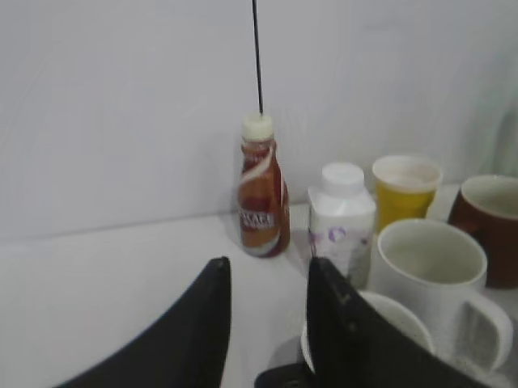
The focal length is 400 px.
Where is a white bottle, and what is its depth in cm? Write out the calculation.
Position in the image: (342, 206)
Endpoints: (309, 226), (373, 224)
Apparent size = √((373 − 309)² + (226 − 224)²) = 64 px
True size ≈ 5.9 cm
Depth = focal length × true size / apparent size = 400 × 5.9 / 64 = 36.9 cm
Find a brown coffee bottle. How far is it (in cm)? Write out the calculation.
Position in the image: (263, 200)
Endpoints: (259, 116), (266, 257)
Apparent size = √((266 − 259)² + (257 − 116)²) = 141 px
True size ≈ 15.7 cm
Depth = focal length × true size / apparent size = 400 × 15.7 / 141 = 44.5 cm
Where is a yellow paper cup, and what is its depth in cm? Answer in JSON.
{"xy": [407, 179], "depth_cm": 44.8}
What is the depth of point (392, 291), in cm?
30.8
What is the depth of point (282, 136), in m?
0.502
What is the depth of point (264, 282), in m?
0.414
